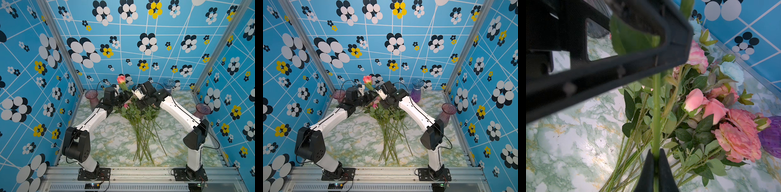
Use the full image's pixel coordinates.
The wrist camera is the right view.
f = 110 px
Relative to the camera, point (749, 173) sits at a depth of 0.32 meters.
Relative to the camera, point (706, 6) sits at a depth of 0.36 meters.
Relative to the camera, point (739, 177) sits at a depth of 0.31 meters.
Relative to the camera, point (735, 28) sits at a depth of 0.35 meters.
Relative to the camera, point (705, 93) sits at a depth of 0.30 meters.
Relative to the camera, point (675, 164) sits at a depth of 0.30 meters.
